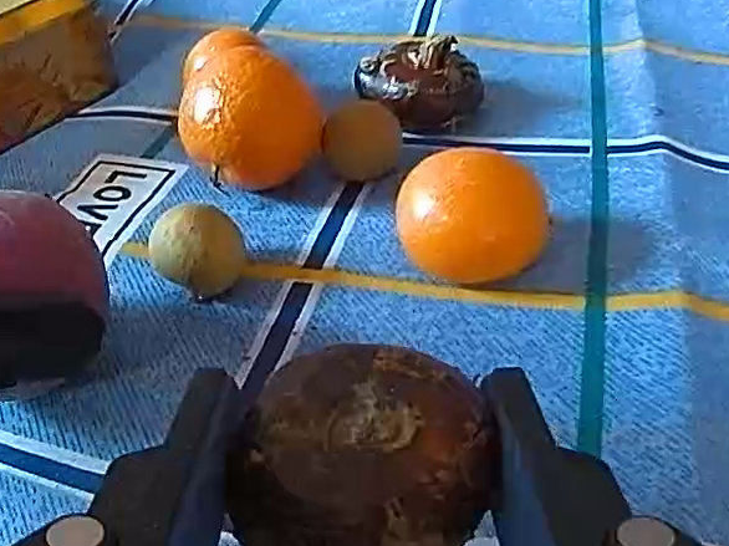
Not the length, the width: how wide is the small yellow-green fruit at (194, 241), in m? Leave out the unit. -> 0.027
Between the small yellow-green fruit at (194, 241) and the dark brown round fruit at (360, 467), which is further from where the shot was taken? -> small yellow-green fruit
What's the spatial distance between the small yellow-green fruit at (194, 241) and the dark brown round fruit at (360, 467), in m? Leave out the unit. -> 0.112
